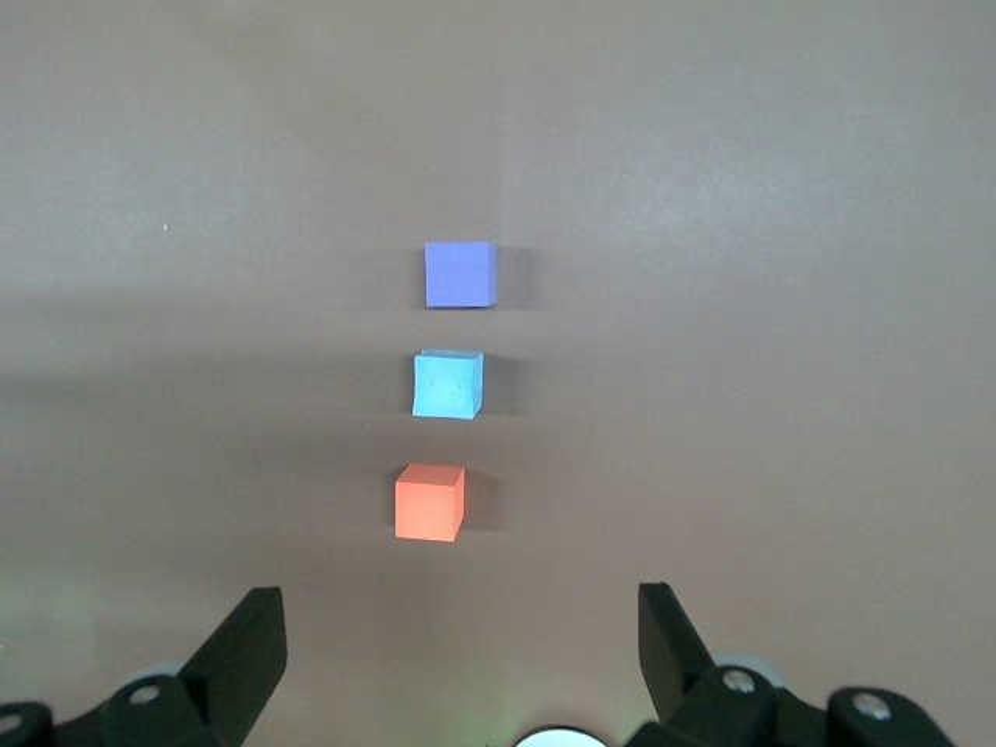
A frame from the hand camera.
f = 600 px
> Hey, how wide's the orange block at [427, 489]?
It's about 7.0 centimeters across.
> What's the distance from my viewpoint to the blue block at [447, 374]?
About 58.8 centimeters from the camera.
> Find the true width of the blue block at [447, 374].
Just about 6.8 centimeters.
